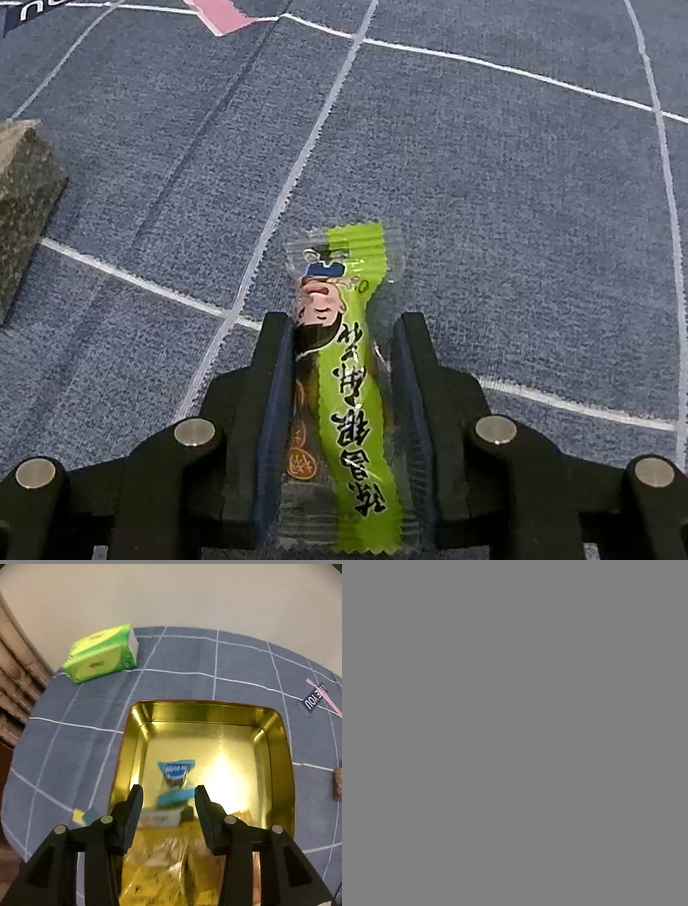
What depth would a depth sensor at the camera report for the blue checked cloth at (604,216) (centimeters)?
15.2 centimeters
What depth would a depth sensor at the camera report for the green-wrapped stick snack at (351,388) (centimeters)?
10.6 centimeters
What depth would a depth sensor at the camera report for point (22,211) (centimeters)?
13.6 centimeters
What depth would a depth sensor at the camera report for point (277,72) (centimeters)?
18.6 centimeters
What depth would a depth sensor at the camera report for point (87,326) (centimeters)?
13.4 centimeters
